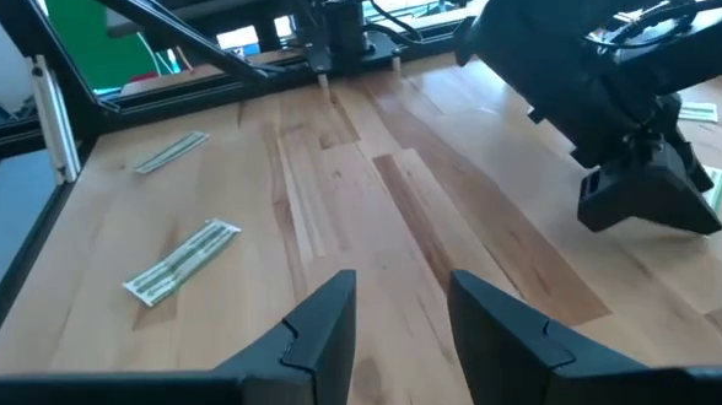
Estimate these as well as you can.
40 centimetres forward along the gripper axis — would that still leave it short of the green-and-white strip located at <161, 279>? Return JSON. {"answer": false}
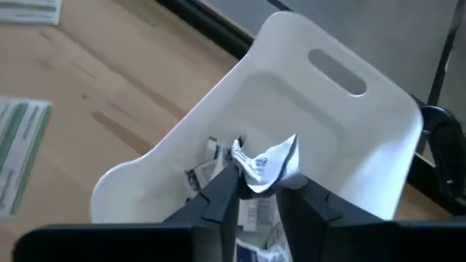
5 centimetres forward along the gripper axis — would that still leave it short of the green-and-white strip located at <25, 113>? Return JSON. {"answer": true}
